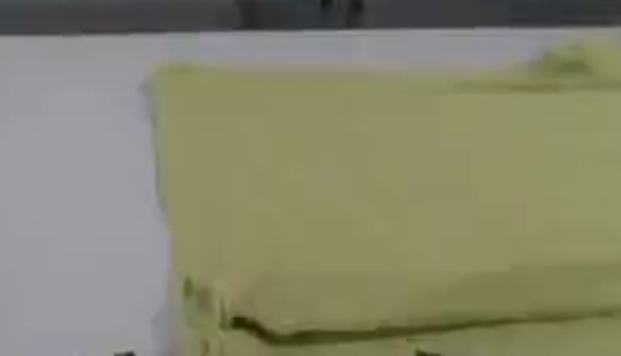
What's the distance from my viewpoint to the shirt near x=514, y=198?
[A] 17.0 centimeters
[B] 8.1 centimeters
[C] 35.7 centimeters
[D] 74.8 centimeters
[C] 35.7 centimeters
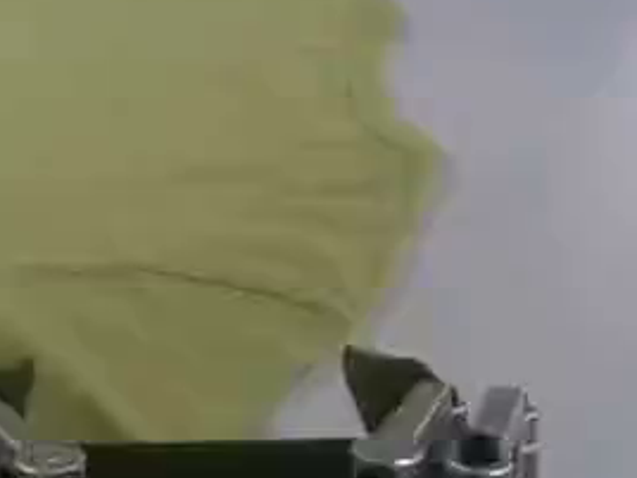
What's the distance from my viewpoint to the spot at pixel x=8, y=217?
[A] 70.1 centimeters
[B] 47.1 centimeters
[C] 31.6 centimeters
[C] 31.6 centimeters
